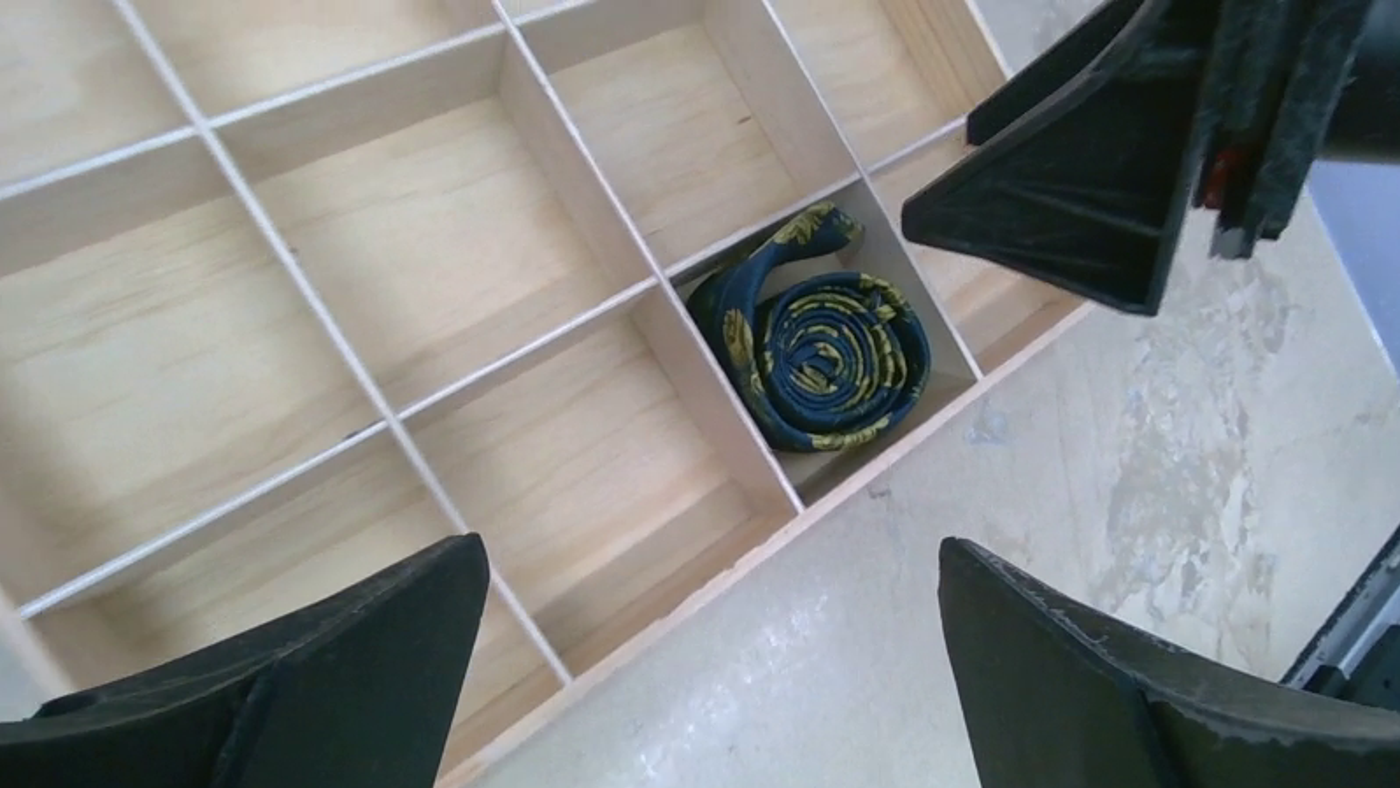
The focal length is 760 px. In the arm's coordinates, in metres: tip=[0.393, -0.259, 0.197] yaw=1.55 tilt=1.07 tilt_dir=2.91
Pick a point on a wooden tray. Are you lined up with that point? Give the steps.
Wooden tray: at (357, 211)
Spot straight below the gripper: (569, 559)
Gap right in the image ≈ -0.091 m
Gap up in the image ≈ 0.133 m
Image right, in the arm's axes = (cos(yaw), sin(yaw)) = (cos(1.55), sin(1.55)) = (0.021, 1.000)
Image up, in the arm's axes = (-sin(yaw), cos(yaw)) = (-1.000, 0.021)
Move = gap right × image right + gap up × image up = -0.091 × (0.021, 1.000) + 0.133 × (-1.000, 0.021) = (-0.135, -0.088) m
Goal = tip + move = (0.393, -0.259) + (-0.135, -0.088) = (0.258, -0.347) m
Distance to move = √((-0.135)² + (-0.088)²) = 0.161 m
Lined up (within 0.02 m)? 0.161 ≥ 0.02, so no
